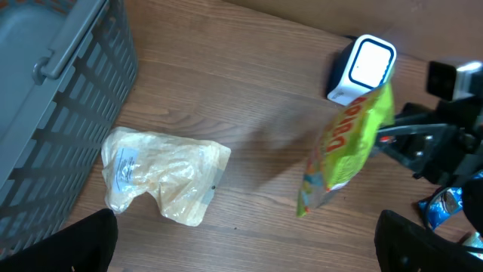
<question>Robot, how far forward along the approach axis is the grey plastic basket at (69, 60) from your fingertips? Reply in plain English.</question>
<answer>The remaining forward travel before the fingers are even with the grey plastic basket at (69, 60) is 12.7 centimeters.</answer>
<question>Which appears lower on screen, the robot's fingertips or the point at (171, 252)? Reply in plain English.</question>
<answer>In the picture, the point at (171, 252) appears lower than the robot's fingertips.</answer>
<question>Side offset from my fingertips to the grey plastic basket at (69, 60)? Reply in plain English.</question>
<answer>For the fingers to line up with the grey plastic basket at (69, 60), the hand should shift 13.6 centimeters to the left.</answer>
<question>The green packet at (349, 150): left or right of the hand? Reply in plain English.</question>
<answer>Relative to the gripper, the green packet at (349, 150) is on the right.</answer>
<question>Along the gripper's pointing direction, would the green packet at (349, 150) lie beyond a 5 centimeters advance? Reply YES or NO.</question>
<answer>YES</answer>
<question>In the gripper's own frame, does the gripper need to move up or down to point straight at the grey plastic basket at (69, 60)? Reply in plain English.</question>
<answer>For pointing at the grey plastic basket at (69, 60), the required vertical shift in gripper coordinates is up.</answer>
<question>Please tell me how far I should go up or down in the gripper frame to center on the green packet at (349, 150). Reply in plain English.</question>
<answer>In the gripper frame, the vertical correction needed to align with the green packet at (349, 150) is 2.6 centimeters down.</answer>
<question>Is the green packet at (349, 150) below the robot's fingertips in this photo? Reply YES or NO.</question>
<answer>NO.</answer>
